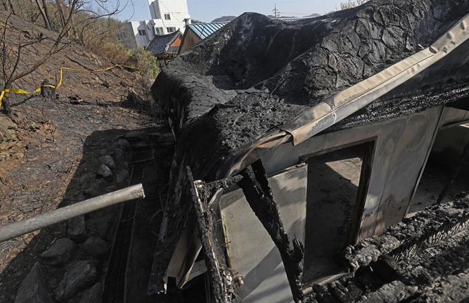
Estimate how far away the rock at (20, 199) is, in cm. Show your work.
Edges: (12, 200), (27, 197)
Physical size ≈ 37.7 cm
Size in pixels = √((27 - 12)² + (200 - 197)²) = 15 px
Focal length ≈ 220 px
Depth = focal length × physical size / size in pixels = 220 × 37.7 / 15 = 552.9 cm
